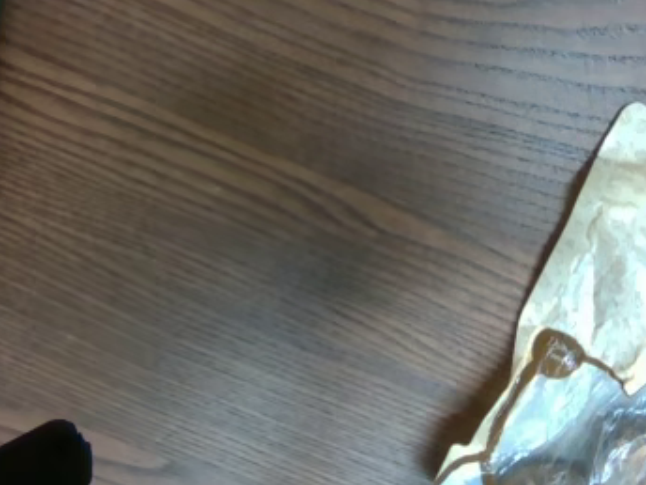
[request] How far is pixel 252,72 from me, looking through this camera?
[reply] 25.7 centimeters.
[request] From this vantage point, how far off is pixel 254,115?
[reply] 26.2 centimeters.
[request] Please report the distance between the lens and pixel 70,109.
[reply] 27.3 centimeters.
[request] how far away is pixel 507,94 from the camera in this shot
[reply] 24.4 centimeters.
[request] How much is the distance from pixel 252,72 to pixel 258,168?
[reply] 4.0 centimeters.
